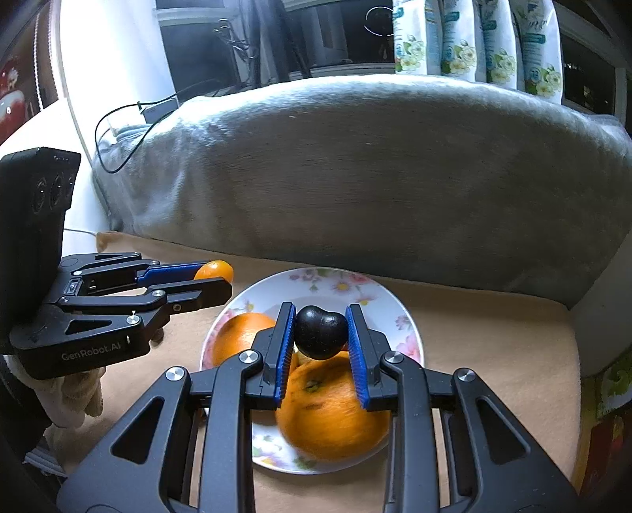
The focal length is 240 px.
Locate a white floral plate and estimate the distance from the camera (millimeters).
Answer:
(316, 284), 227 millimeters

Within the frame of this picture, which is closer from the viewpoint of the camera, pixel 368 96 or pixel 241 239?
pixel 368 96

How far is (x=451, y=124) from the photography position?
4.69 inches

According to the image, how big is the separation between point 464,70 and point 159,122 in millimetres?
389

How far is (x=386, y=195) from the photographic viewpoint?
171 mm

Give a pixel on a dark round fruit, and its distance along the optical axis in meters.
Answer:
[321, 332], 0.105 meters

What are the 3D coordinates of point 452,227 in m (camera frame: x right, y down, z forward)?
(0.103, -0.017, 0.167)

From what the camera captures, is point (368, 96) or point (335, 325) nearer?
point (335, 325)

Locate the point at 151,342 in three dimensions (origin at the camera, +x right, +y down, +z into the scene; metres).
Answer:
(-0.200, 0.112, 0.227)

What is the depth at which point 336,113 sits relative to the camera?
0.468 ft

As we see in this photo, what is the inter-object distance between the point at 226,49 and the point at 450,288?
3.545 ft

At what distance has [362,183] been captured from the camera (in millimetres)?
172

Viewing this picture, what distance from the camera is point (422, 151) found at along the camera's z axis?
0.139 m

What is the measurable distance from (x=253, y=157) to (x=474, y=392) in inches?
7.97

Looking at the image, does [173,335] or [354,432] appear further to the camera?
[173,335]

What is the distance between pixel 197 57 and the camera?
57.1 cm

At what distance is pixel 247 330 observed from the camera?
0.155m

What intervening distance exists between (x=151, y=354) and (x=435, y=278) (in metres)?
0.315

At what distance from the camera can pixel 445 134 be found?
12.5 cm
